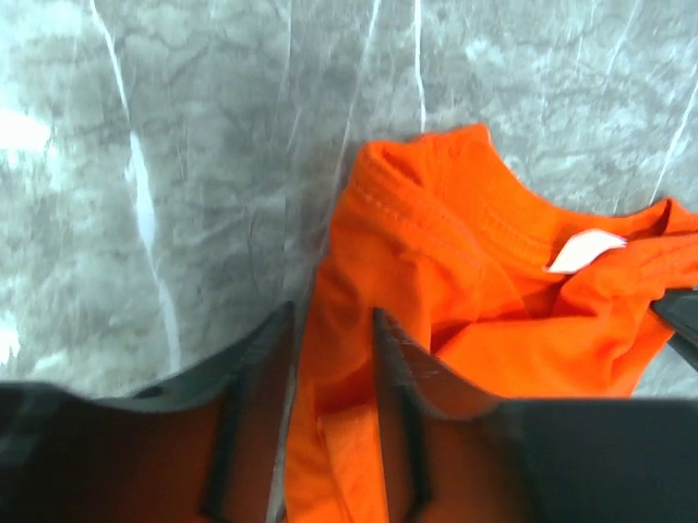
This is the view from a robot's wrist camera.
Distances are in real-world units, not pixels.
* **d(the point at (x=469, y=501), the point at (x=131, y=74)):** 12.4 centimetres
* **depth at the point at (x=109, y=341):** 12.8 centimetres
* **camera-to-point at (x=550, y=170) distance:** 19.6 centimetres
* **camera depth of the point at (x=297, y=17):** 12.8 centimetres
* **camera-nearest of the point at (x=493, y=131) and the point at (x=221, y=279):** The point at (x=221, y=279)
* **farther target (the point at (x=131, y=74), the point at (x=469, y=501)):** The point at (x=131, y=74)
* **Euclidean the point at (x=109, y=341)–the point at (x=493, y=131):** 16.0 centimetres
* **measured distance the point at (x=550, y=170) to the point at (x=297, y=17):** 13.2 centimetres
